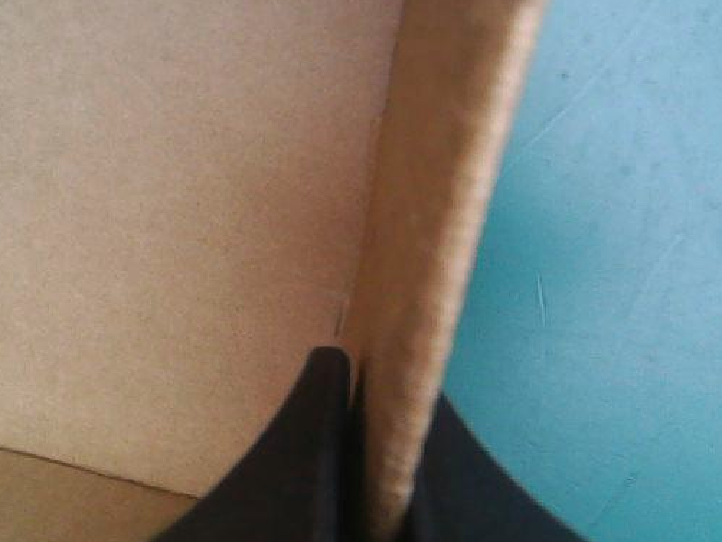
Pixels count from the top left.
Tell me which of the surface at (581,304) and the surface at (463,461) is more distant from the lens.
The surface at (581,304)
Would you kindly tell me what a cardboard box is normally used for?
It is normally used for storing, packing or shipping things.
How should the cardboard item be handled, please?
Please hold it gently but securely so the cardboard isn't crushed or bent.
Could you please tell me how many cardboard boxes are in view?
Just one.
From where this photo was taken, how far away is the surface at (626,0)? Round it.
16 cm
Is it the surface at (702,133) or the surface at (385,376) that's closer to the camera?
The surface at (385,376)
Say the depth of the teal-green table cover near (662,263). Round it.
17 cm
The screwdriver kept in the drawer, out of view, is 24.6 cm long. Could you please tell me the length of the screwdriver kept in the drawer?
24.6 cm.
